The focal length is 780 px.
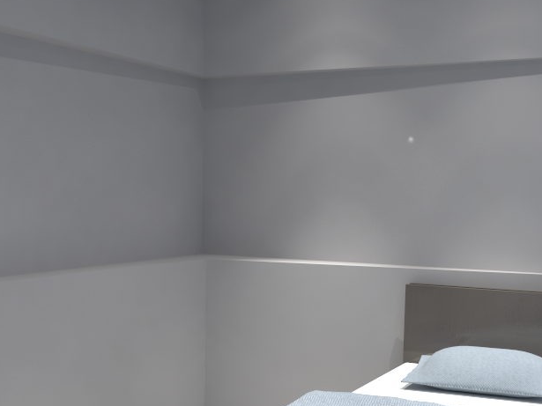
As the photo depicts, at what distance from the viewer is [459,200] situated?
4140 millimetres

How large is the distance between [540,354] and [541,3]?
1.76 metres

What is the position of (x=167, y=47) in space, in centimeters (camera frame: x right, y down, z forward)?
(-58, -88, 449)

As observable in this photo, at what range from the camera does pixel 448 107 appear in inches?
164

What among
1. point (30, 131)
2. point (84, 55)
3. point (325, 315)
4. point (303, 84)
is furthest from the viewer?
point (303, 84)

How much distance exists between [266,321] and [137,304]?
76 centimetres

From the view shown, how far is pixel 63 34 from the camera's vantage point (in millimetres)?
3784

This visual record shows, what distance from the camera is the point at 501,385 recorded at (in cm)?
327

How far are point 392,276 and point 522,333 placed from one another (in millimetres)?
758

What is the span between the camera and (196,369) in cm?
458

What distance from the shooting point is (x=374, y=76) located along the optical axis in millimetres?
4384

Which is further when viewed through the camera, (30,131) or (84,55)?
(84,55)

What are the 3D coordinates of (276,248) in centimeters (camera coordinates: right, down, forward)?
(3, 28, 471)

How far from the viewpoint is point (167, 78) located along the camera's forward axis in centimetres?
465

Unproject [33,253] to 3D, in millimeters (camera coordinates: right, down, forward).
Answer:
(-1117, 239, 3803)

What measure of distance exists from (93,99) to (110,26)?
1.26ft

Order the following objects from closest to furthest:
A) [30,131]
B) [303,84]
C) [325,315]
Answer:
[30,131] < [325,315] < [303,84]

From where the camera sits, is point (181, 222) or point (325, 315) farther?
point (181, 222)

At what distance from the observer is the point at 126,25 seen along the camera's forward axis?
4181mm

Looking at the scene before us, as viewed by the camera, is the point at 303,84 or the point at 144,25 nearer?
the point at 144,25

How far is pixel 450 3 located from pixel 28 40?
2.12 m

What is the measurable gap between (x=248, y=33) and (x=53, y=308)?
199 centimetres

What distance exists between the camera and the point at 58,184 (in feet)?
12.9
